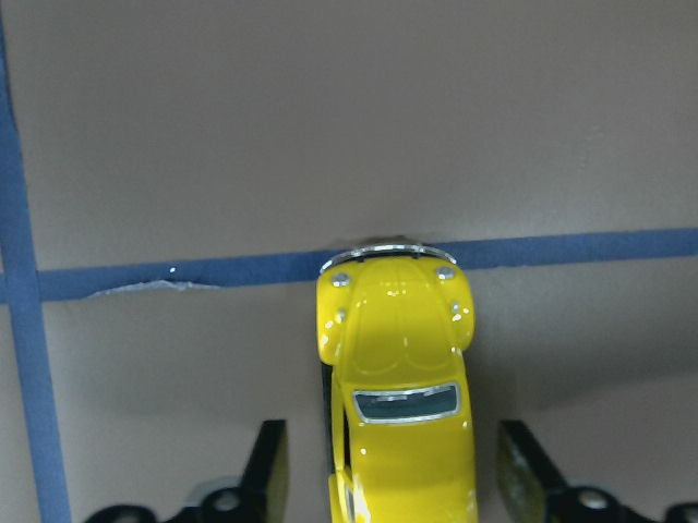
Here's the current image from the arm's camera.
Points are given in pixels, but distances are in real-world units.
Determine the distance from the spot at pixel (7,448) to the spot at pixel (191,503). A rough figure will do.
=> around 11 cm
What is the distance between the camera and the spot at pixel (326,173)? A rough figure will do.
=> around 17 cm
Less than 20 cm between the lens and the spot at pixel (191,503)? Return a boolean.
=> true
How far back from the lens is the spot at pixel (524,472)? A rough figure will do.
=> around 12 cm
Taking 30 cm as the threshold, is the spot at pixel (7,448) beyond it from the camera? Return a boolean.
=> false
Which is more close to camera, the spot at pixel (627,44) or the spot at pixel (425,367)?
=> the spot at pixel (425,367)
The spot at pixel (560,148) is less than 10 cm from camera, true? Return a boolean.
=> false
